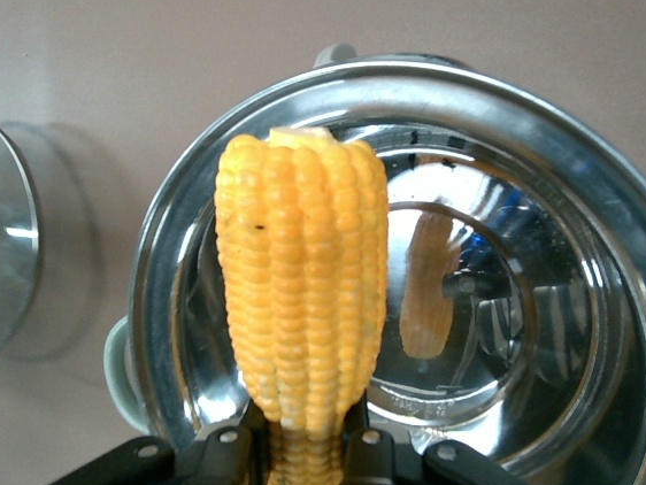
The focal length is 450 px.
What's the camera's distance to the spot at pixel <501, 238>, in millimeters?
222
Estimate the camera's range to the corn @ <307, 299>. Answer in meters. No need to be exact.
0.11
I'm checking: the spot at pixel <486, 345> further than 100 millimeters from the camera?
Yes
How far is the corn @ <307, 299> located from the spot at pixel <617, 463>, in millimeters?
147
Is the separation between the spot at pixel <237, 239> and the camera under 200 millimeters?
Yes
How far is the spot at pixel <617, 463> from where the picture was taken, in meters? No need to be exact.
0.16
